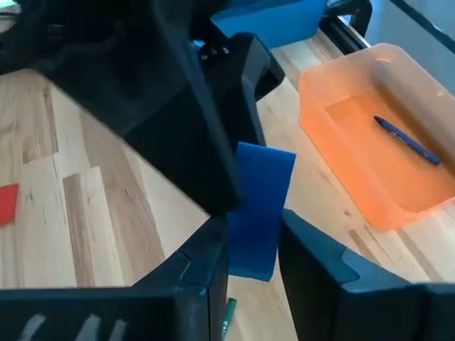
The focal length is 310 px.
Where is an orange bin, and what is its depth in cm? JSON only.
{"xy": [411, 161], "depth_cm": 34.5}
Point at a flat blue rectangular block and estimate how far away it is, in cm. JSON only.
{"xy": [257, 204], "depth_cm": 9.8}
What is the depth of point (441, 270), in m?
0.287
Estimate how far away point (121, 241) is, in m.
0.317
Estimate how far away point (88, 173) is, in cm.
36.1
